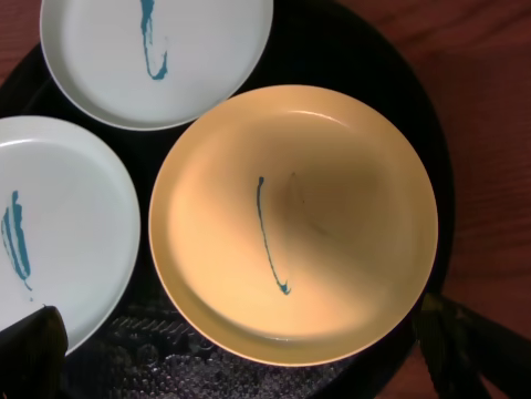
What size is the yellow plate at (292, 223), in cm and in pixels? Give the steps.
Physical span ~ 18.2 cm
Opposite edges: (151, 225), (437, 225)
Span in the image = 437 - 151 = 286 px
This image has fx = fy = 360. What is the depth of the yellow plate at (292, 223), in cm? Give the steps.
Depth = focal length * physical span / span in the image = 360 * 18.2 / 286 = 22.9 cm
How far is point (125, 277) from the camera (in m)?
0.239
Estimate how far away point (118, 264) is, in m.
0.248
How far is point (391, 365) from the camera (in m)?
0.219
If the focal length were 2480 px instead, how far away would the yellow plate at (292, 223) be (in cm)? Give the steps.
Depth = focal length * physical span / span in the image = 2480 * 18.2 / 286 = 157.8 cm
